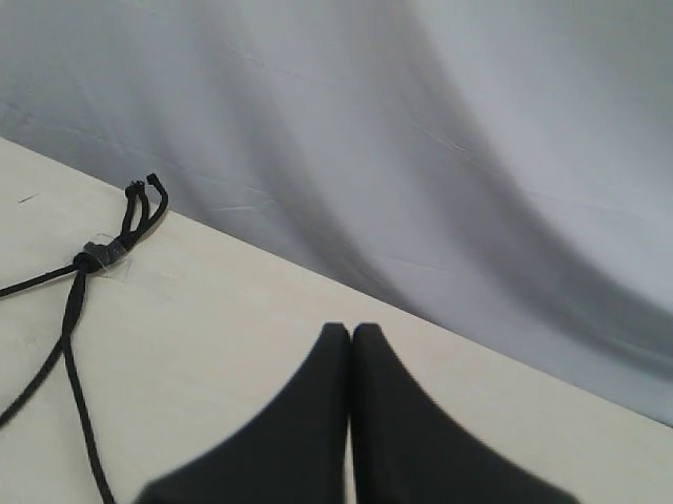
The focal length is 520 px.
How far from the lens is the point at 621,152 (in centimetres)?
72.0

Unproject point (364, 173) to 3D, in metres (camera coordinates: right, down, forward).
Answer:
(0.046, -0.089, 0.828)

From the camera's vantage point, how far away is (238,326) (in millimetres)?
514

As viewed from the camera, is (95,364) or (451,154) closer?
(95,364)

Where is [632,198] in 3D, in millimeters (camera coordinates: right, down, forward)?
(423, -44, 746)

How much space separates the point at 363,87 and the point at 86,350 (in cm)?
50.6

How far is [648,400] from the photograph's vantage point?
901 mm

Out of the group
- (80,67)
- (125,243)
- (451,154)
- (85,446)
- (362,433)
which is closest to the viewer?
(362,433)

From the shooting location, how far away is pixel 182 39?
2.634 feet

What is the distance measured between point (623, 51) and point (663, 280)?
35.0cm

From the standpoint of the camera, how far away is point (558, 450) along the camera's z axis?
1.715 feet

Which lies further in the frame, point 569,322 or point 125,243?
point 569,322

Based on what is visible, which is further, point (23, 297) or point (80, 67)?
point (80, 67)

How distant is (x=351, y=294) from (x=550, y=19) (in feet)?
1.389

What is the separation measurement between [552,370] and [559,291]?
0.585 feet

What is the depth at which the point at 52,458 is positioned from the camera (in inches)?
14.64

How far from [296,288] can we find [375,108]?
324mm

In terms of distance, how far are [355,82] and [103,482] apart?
58.3cm

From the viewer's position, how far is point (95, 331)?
46.2cm

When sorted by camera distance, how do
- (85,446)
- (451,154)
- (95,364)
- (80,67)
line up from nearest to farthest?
1. (85,446)
2. (95,364)
3. (451,154)
4. (80,67)

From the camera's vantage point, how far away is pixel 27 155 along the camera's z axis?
2.021ft

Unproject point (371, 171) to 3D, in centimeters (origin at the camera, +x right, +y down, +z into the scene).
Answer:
(5.8, -9.2, 82.3)

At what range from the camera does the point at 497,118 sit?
0.721 m
